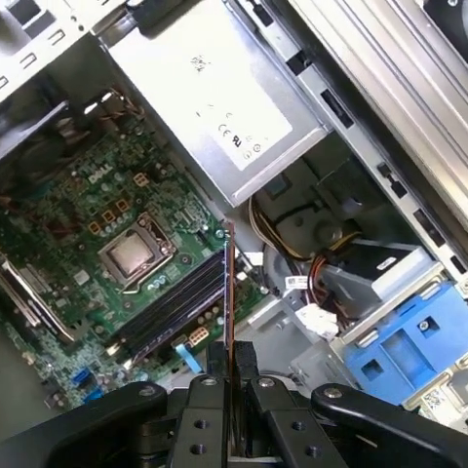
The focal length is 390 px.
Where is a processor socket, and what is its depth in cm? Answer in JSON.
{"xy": [142, 249], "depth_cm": 38.6}
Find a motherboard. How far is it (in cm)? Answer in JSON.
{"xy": [97, 270], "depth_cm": 39.3}
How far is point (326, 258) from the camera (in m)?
0.34
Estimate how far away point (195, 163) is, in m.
0.25
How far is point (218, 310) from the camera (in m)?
0.38
